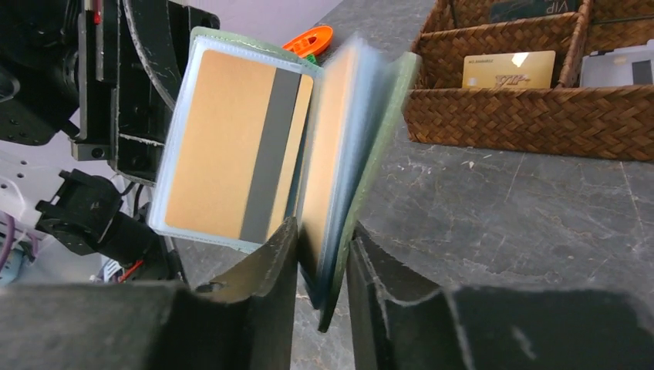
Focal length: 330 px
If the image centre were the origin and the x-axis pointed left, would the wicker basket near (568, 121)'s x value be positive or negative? Negative.
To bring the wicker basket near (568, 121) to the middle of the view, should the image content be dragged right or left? Left.
